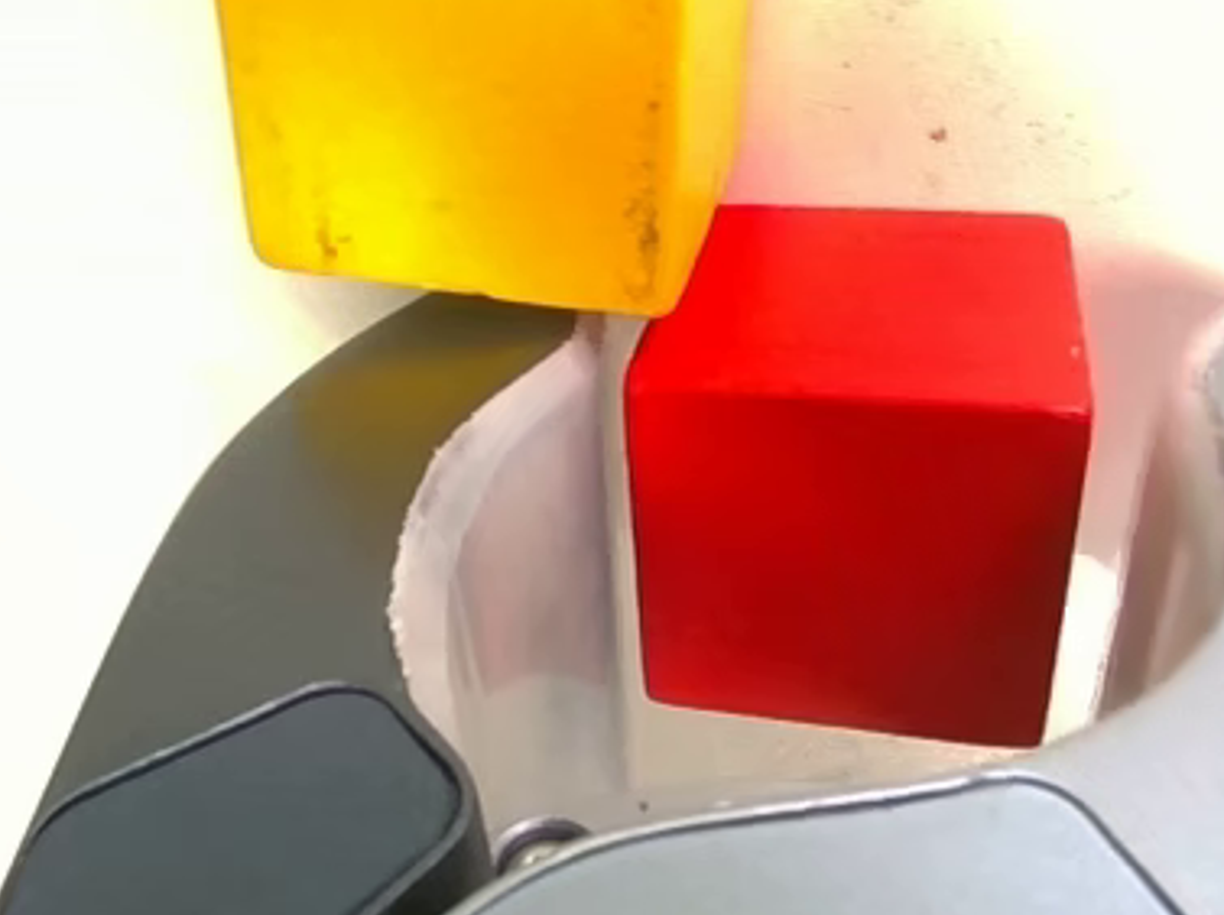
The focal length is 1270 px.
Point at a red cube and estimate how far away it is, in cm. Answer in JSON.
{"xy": [861, 407], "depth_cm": 10.6}
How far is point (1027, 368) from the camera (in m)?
0.11
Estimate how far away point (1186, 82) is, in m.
0.13
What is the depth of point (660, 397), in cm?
11.0
